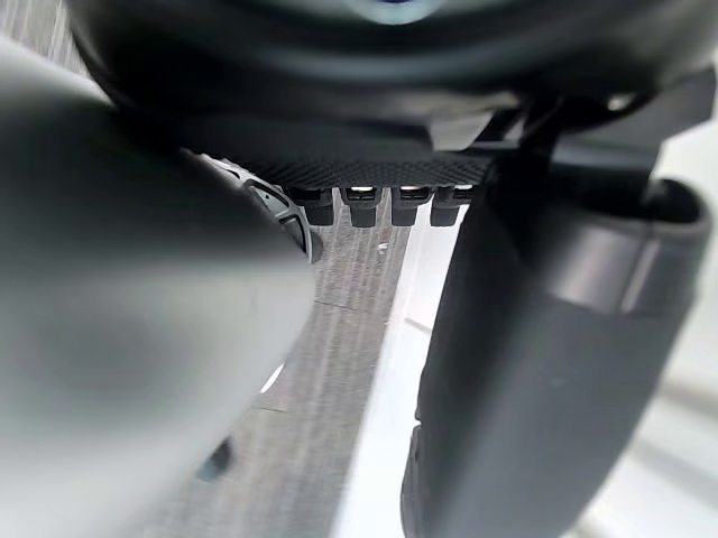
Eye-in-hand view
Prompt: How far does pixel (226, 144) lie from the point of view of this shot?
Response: About 7 centimetres.

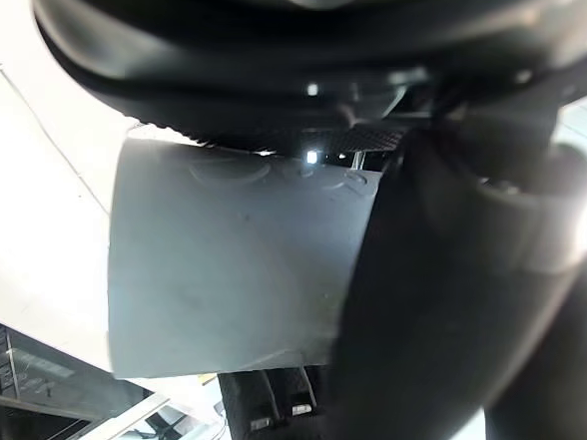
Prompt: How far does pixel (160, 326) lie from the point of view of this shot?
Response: About 7 centimetres.

